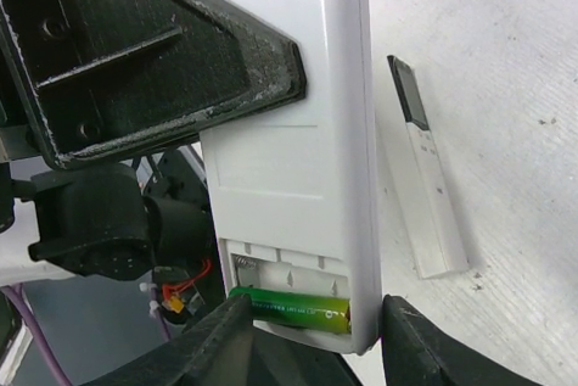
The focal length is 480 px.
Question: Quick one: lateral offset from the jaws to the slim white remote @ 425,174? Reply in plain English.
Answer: It's 66 mm right.

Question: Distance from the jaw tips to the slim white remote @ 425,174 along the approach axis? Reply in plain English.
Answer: Approx. 147 mm.

